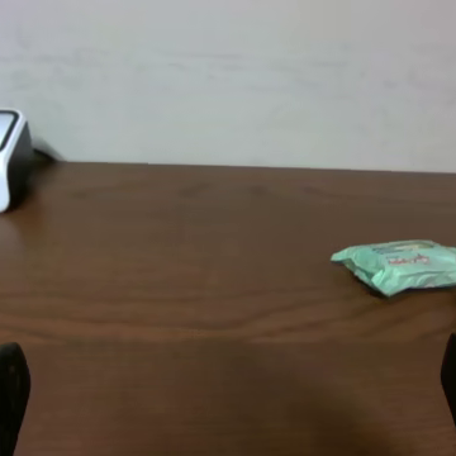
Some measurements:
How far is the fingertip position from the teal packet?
0.312 m
